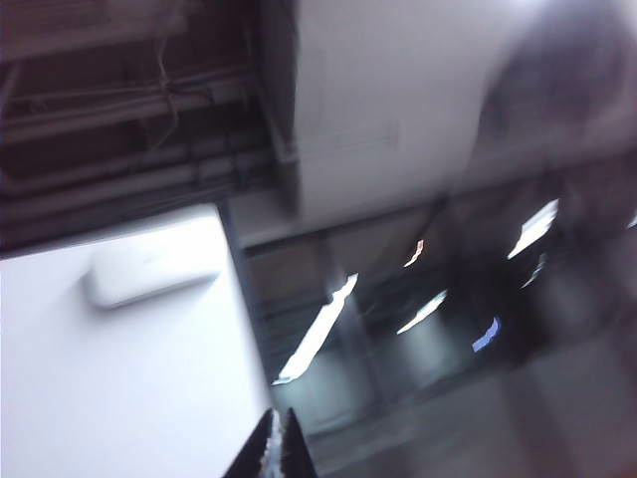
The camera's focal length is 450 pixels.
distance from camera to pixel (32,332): 0.439 metres.
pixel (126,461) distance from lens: 0.409 metres.
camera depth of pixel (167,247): 0.483 metres.
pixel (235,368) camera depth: 0.463 metres.
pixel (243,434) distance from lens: 0.439 metres.
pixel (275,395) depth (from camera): 0.460 metres.
